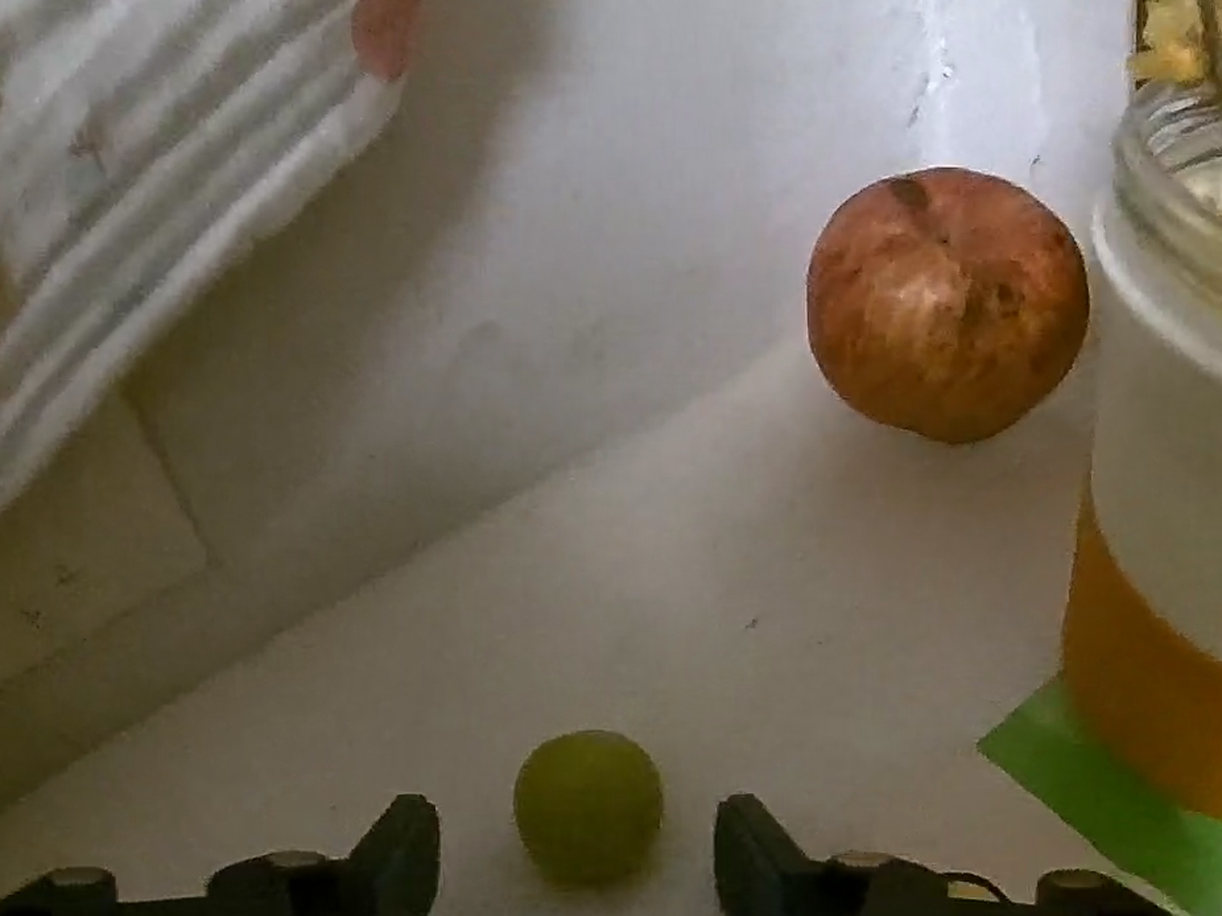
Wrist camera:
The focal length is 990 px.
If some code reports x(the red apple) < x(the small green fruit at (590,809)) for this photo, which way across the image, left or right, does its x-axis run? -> left
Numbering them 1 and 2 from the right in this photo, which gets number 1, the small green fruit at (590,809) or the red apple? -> the red apple
